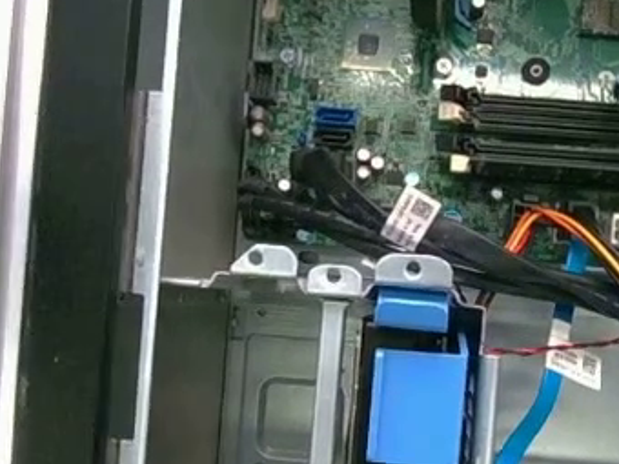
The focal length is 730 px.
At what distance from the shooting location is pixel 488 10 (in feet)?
1.010

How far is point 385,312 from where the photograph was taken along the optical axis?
158mm

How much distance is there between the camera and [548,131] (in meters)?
0.290

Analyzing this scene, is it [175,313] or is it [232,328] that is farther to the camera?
[232,328]

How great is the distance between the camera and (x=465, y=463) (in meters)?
0.167

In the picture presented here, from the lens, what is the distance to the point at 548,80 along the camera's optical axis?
30.1 cm

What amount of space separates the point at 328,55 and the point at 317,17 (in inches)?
0.65

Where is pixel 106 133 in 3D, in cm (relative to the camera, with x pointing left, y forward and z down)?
(4.2, 15.9, -2.0)

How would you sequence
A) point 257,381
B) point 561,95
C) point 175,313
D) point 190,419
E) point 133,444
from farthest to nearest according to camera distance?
1. point 257,381
2. point 561,95
3. point 190,419
4. point 175,313
5. point 133,444

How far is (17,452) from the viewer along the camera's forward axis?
0.509 feet

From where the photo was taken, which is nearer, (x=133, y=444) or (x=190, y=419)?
(x=133, y=444)

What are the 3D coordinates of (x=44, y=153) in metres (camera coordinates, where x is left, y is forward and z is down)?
(0.055, 0.160, -0.016)

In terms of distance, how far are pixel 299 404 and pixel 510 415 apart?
9.4 cm

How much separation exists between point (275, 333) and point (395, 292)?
0.167 meters

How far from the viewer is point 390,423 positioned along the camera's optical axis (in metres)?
0.159

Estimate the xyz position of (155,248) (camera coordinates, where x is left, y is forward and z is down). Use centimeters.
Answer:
(3.3, 16.2, 0.4)

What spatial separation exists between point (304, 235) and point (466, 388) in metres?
0.150

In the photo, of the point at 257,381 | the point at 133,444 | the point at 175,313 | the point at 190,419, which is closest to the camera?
the point at 133,444

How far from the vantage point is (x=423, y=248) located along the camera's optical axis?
0.777 ft

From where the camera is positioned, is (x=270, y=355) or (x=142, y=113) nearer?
(x=142, y=113)

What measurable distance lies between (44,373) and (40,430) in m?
0.012

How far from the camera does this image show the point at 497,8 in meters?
0.307

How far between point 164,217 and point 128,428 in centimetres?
4.7
